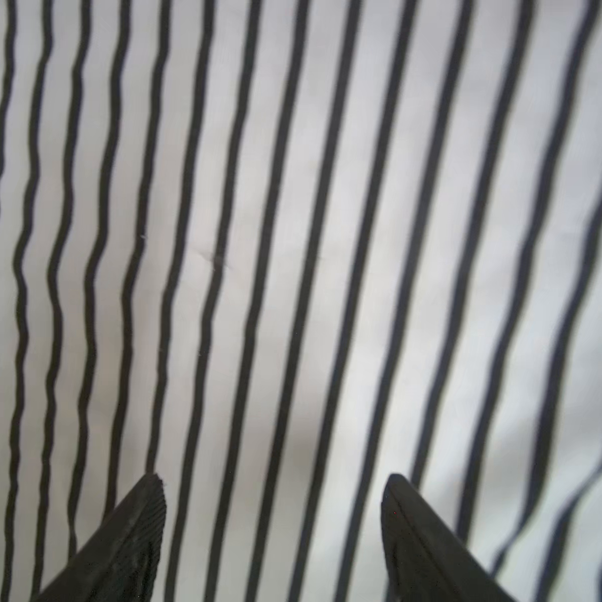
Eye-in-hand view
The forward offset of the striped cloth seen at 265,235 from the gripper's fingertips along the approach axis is 6.9 centimetres.
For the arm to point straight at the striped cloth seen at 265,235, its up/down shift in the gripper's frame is 4.9 centimetres up.
